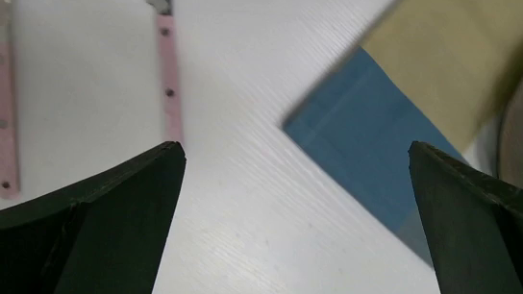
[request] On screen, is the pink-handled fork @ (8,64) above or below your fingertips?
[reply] above
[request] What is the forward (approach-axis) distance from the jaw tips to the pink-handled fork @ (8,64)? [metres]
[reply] 0.108
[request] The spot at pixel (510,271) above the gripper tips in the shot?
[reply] no
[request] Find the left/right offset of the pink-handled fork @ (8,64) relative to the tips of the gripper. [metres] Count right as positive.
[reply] -0.206
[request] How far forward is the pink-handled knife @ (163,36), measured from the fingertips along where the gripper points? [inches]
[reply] 5.5
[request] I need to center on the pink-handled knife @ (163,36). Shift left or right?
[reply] left
